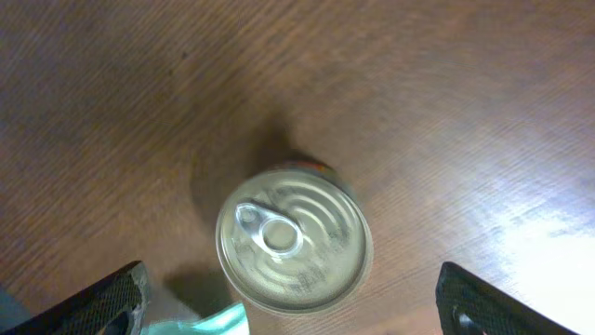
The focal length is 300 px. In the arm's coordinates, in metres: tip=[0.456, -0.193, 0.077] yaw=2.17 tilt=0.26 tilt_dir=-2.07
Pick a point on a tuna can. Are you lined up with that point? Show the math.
Tuna can: pixel (296, 250)
Where the gripper would land: (307, 219)
Error right in the picture ≈ -0.005 m
Error up in the picture ≈ -0.017 m
Picture right, in the arm's axes = (cos(yaw), sin(yaw)) = (cos(2.17), sin(2.17)) = (-0.564, 0.826)
Picture up, in the arm's axes = (-sin(yaw), cos(yaw)) = (-0.826, -0.564)
Move = error right × picture right + error up × picture up = -0.005 × (-0.564, 0.826) + (-0.017) × (-0.826, -0.564) = (0.017, 0.005) m
Target = tip + move = (0.456, -0.193) + (0.017, 0.005) = (0.473, -0.188) m
Distance to move = √(0.017² + 0.005²) = 0.018 m
Lined up (within 0.02 m)? 0.018 < 0.02, so yes
